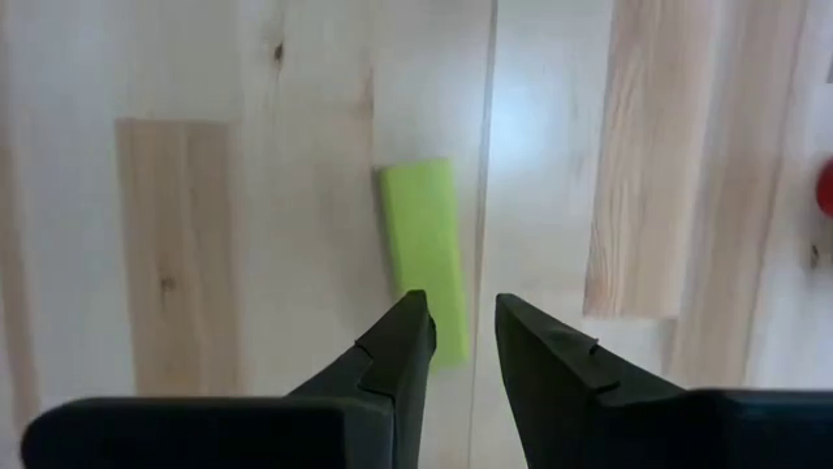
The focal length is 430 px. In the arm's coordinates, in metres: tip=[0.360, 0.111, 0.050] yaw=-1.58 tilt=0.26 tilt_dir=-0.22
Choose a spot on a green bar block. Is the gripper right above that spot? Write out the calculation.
Green bar block: at (423, 254)
Going straight down, the gripper lands at: (447, 274)
Offset right in the picture ~ -0.008 m
Offset up in the picture ~ 0.007 m
Picture right, in the arm's axes = (cos(yaw), sin(yaw)) = (cos(-1.58), sin(-1.58)) = (-0.009, -1.000)
Picture up, in the arm's axes = (-sin(yaw), cos(yaw)) = (1.000, -0.009)
Move = offset right * picture right + offset up * picture up = -0.008 * (-0.009, -1.000) + 0.007 * (1.000, -0.009) = (0.007, 0.008) m
Target = tip + move = (0.360, 0.111) + (0.007, 0.008) = (0.367, 0.119) m
Length of the move = sqrt(0.007**2 + 0.008**2) = 0.011 m
Lined up (within 0.02 m)? 0.011 < 0.02, so yes
